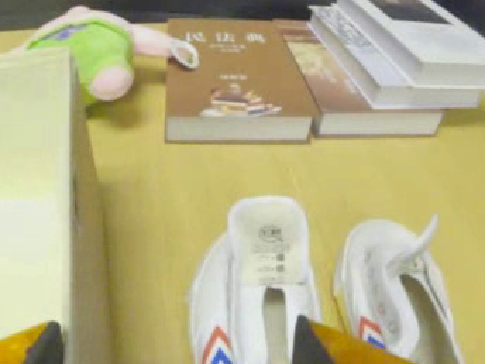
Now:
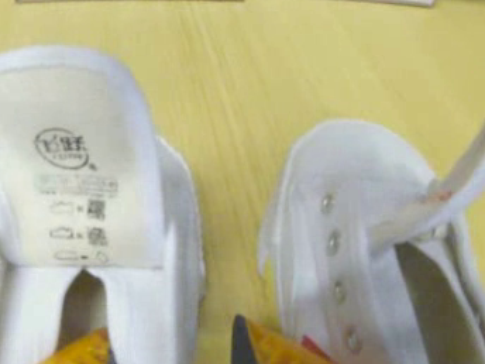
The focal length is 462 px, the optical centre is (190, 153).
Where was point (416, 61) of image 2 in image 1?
[420, 177]
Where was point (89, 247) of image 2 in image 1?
[276, 274]
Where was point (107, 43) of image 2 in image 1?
[233, 173]
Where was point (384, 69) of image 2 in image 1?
[399, 185]
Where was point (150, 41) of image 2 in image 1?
[258, 172]
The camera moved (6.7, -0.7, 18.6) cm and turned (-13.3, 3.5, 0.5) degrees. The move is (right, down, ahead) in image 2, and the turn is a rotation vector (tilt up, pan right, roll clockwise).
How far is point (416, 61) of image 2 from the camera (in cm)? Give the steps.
Same point in image 1: (420, 177)
Lens distortion: too large to triangulate
Depth ≈ 29.8 cm
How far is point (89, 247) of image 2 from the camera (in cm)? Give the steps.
Same point in image 1: (276, 274)
Lens distortion: too large to triangulate
Depth ≈ 12.8 cm
